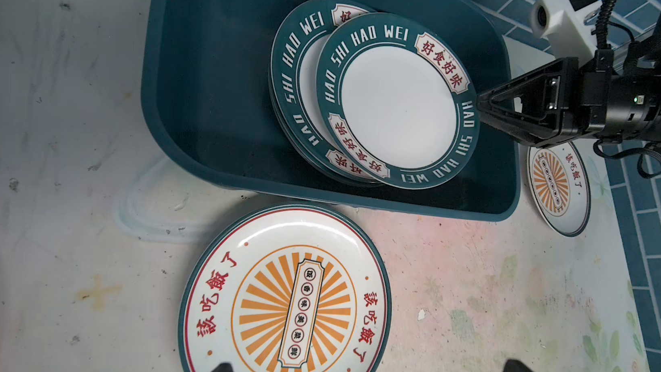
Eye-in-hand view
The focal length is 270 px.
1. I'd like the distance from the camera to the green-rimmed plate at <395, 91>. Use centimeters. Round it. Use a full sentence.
Relative to the camera, the green-rimmed plate at <395, 91> sits at a depth of 29 centimeters.
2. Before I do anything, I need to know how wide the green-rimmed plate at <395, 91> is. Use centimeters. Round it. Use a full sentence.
The width of the green-rimmed plate at <395, 91> is 19 centimeters.
